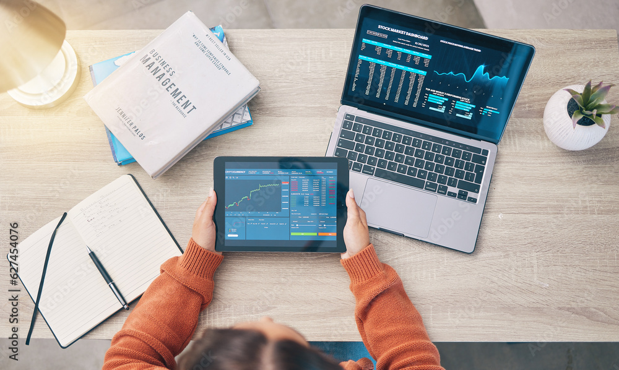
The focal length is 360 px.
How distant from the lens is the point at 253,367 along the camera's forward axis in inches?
24.0

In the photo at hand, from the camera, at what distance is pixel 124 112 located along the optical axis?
90cm

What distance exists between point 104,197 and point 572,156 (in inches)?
48.3

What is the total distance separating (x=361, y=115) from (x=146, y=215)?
618mm

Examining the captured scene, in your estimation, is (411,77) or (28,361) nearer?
(411,77)

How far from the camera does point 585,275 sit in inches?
35.8

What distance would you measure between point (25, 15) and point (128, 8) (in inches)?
50.5

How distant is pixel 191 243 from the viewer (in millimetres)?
885

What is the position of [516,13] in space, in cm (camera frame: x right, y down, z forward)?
(95, -79, 166)

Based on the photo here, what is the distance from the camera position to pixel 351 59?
89 centimetres

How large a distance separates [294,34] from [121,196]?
0.64 metres

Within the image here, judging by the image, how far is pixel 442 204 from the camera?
35.9 inches

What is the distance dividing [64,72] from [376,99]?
32.3 inches

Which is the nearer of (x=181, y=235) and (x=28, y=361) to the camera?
(x=181, y=235)

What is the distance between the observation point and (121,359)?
2.68 ft

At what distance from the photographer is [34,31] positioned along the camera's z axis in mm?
693

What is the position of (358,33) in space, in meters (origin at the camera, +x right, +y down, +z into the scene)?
(0.12, -0.36, 0.86)

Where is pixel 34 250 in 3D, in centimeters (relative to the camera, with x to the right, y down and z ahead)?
(-70, 17, 92)

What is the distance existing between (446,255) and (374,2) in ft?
4.61

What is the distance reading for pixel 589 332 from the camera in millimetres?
890
